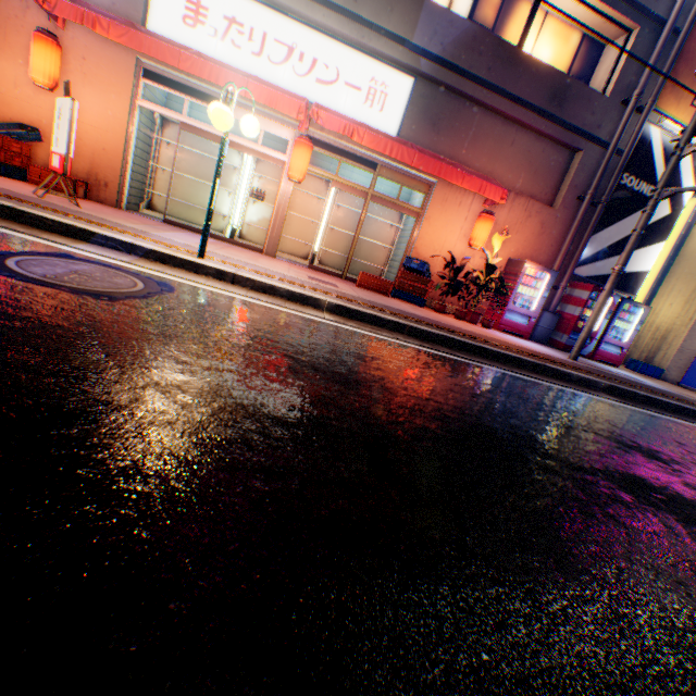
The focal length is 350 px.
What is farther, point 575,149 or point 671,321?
point 671,321

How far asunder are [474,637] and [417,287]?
28.5 ft

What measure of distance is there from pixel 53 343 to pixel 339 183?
28.1ft

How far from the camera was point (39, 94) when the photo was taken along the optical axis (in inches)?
298

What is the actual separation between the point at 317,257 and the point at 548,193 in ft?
23.4

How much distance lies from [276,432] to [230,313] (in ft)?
7.22

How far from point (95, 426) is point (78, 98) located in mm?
9854

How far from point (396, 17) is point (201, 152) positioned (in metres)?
6.00

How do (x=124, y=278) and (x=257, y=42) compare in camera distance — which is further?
(x=257, y=42)

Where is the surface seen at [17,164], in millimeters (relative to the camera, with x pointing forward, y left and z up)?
(7246, 6872, 3816)

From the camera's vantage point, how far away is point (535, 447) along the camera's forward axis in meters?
2.82

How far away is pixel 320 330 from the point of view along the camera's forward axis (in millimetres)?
4273

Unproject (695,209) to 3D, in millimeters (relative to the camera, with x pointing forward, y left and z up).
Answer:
(12703, -12683, 5061)

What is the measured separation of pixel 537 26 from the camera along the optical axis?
9523mm

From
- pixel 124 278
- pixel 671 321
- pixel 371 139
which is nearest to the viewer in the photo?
pixel 124 278

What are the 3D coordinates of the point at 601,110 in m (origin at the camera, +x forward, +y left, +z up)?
(9.48, -6.91, 6.47)

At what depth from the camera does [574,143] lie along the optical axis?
31.6 feet

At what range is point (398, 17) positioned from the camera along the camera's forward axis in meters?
8.12

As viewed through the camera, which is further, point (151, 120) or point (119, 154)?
point (151, 120)

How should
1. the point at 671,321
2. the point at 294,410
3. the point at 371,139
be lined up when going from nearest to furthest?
the point at 294,410 → the point at 371,139 → the point at 671,321

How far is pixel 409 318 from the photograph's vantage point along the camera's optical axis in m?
6.38

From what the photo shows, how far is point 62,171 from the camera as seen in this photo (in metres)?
5.88

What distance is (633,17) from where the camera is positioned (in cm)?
889
